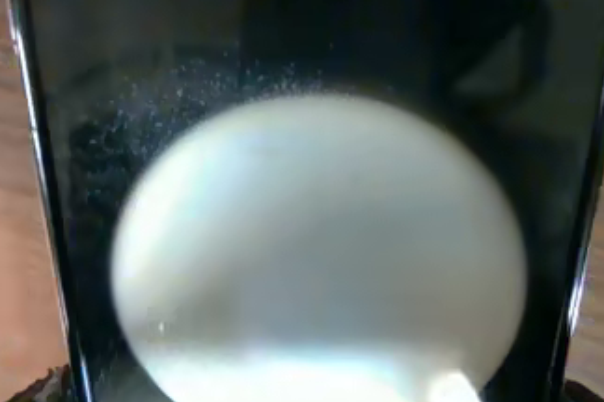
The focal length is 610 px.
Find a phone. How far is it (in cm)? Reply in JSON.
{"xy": [440, 19], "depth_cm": 6.9}
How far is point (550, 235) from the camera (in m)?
0.079
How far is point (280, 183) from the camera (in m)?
0.076
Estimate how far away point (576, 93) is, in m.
0.073
